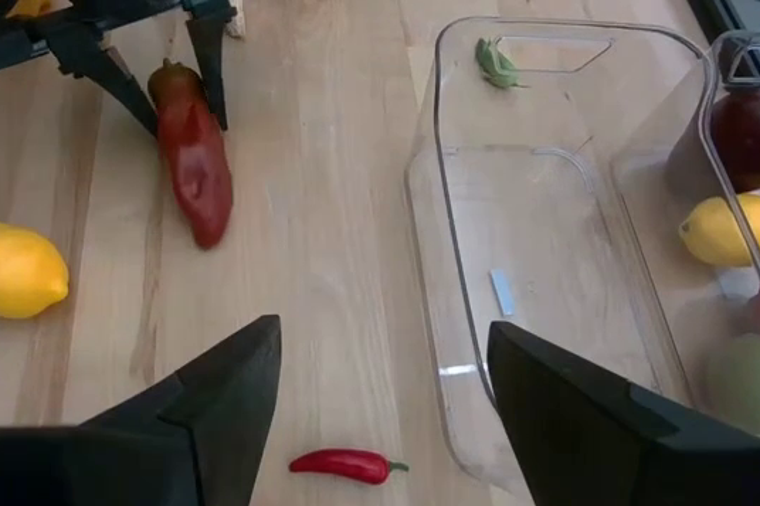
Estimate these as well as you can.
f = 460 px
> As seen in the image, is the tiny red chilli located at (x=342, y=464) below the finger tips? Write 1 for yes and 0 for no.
1
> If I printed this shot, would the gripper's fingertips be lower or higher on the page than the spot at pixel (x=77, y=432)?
higher
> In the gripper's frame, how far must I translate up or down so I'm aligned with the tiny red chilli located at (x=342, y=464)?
136 millimetres down
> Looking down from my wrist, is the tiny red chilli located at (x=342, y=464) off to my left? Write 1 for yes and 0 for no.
1
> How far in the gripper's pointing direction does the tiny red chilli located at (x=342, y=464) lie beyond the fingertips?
97 millimetres
